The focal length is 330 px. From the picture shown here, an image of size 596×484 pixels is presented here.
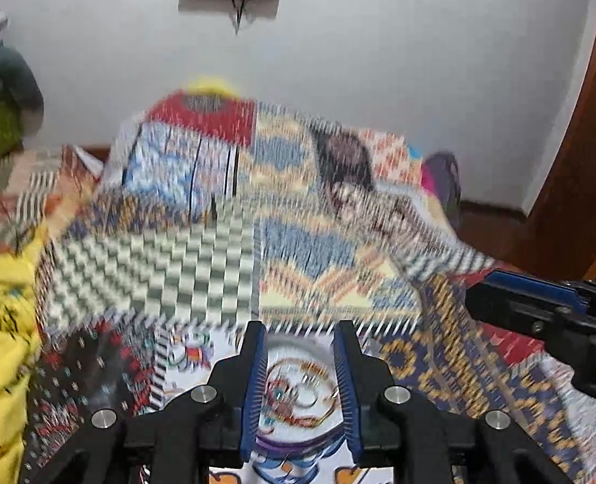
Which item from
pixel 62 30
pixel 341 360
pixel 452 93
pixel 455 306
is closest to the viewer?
pixel 341 360

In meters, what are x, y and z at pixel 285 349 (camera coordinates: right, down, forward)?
(-0.010, 0.087, 0.261)

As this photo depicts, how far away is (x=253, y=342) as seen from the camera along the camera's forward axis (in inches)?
4.06

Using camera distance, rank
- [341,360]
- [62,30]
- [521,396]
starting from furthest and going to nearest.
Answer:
1. [62,30]
2. [521,396]
3. [341,360]

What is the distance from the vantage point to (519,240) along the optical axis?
5.964 feet

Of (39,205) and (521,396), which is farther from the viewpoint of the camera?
(39,205)

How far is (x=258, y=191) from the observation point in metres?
0.610

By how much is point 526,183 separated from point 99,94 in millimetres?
2548

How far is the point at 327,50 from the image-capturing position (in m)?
1.276

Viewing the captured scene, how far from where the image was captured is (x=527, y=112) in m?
1.529

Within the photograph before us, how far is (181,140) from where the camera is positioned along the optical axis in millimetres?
615

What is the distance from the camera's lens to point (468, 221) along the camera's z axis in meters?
1.833

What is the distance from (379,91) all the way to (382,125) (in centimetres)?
18.0

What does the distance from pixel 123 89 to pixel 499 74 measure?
6.134 feet

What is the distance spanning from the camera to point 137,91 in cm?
125.1

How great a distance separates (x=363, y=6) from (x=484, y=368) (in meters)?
1.436

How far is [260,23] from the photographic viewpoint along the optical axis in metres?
1.166

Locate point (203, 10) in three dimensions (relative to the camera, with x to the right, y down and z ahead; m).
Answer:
(-0.390, -0.951, 1.085)

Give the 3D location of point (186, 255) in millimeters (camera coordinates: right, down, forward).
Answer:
(-113, 14, 327)

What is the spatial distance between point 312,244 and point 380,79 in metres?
1.305

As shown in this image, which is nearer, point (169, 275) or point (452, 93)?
point (169, 275)

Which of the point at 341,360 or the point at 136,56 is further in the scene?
the point at 136,56

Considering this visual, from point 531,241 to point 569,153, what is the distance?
0.643 metres
